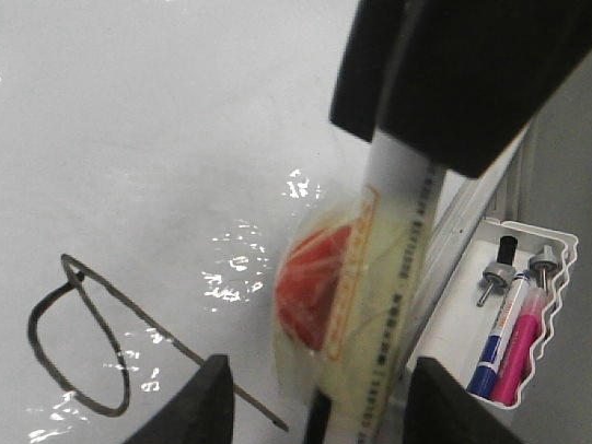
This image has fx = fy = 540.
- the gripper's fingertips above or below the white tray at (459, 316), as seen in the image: below
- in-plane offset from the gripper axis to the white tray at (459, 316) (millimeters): right: 127, down: 157
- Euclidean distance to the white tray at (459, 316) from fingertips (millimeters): 379
